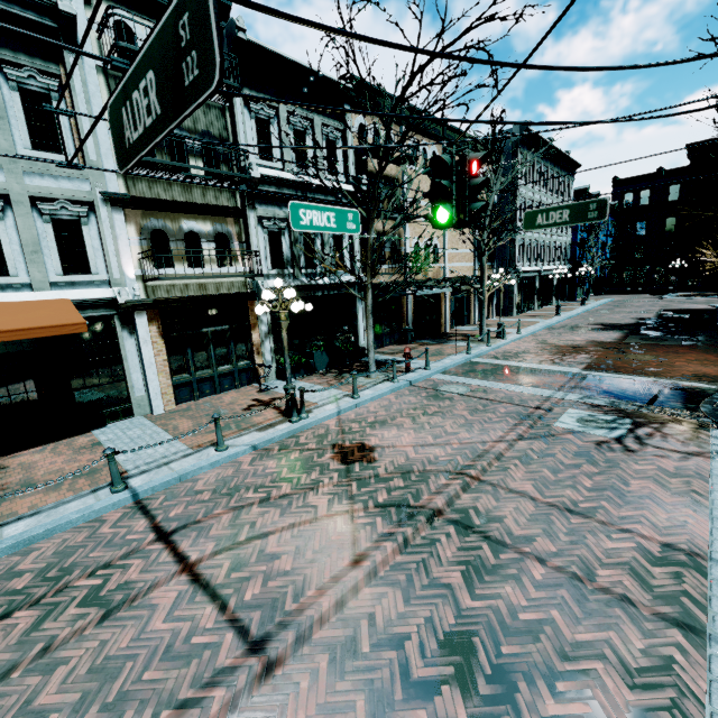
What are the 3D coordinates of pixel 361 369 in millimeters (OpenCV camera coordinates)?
(114, 434, 14617)

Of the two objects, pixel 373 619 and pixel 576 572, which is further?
pixel 576 572

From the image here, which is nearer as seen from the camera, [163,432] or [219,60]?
[219,60]

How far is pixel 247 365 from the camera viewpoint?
42.9ft

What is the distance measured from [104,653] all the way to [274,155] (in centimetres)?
1396

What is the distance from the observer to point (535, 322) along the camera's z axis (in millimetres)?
24562

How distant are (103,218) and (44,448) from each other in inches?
239

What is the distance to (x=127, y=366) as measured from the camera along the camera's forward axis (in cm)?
1031

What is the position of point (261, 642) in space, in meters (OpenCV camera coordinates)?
(-1.02, 2.98, 3.78)

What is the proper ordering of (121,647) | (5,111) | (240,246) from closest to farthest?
1. (121,647)
2. (5,111)
3. (240,246)

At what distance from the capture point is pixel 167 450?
323 inches

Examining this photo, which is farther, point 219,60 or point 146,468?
point 146,468

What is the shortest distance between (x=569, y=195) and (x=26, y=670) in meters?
44.4

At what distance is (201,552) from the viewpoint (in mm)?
5133

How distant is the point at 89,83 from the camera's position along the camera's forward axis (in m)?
9.14

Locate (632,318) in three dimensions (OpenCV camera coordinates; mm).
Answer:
(18714, -2805, 24594)

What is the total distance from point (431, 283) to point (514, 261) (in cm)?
1781

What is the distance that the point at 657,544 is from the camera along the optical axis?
15.5ft

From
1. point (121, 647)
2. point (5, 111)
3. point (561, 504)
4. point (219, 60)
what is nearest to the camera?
point (219, 60)

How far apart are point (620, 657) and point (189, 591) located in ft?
15.5

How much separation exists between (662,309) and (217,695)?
36.1 meters

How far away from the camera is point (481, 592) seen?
4188 millimetres

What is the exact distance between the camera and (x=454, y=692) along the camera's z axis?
3.21m
